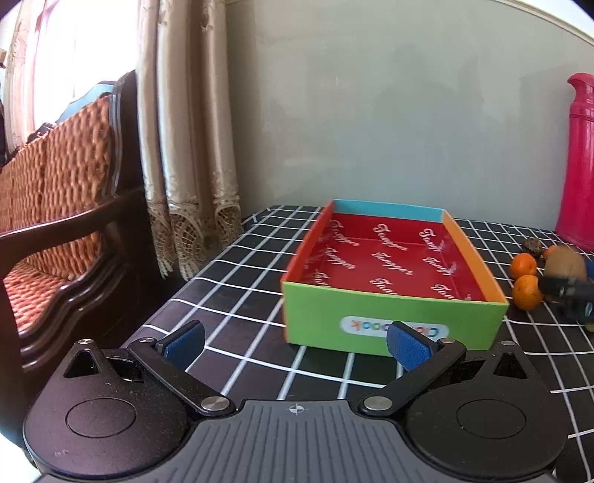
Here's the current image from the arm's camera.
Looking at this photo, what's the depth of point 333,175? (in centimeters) 58.8 cm
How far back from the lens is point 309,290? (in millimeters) 187 mm
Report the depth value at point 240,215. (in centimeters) 63.3 cm
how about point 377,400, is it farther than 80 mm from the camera nope
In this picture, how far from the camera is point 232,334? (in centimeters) 23.1 cm
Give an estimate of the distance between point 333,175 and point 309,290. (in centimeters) 45.4 cm
